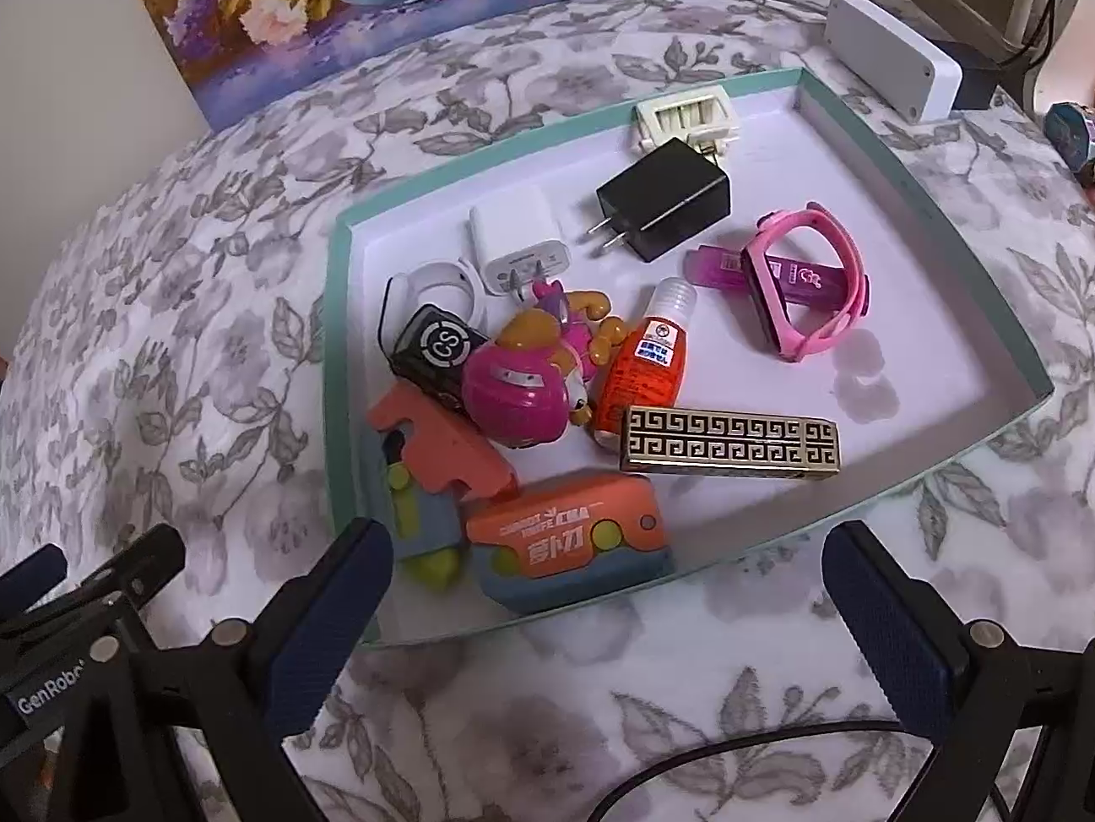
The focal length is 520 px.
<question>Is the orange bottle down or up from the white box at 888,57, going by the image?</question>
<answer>down</answer>
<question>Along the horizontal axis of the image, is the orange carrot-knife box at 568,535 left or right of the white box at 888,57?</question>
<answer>left</answer>
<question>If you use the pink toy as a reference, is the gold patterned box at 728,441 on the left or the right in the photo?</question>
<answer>right</answer>
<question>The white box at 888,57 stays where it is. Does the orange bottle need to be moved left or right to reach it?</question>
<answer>right</answer>
